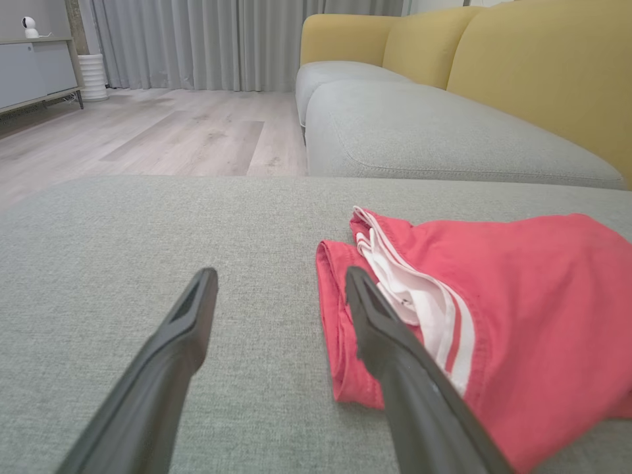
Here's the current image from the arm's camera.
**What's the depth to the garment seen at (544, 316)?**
Estimated at 0.165 m.

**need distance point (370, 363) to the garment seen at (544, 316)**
About 0.124 m.

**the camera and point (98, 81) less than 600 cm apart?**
Yes.

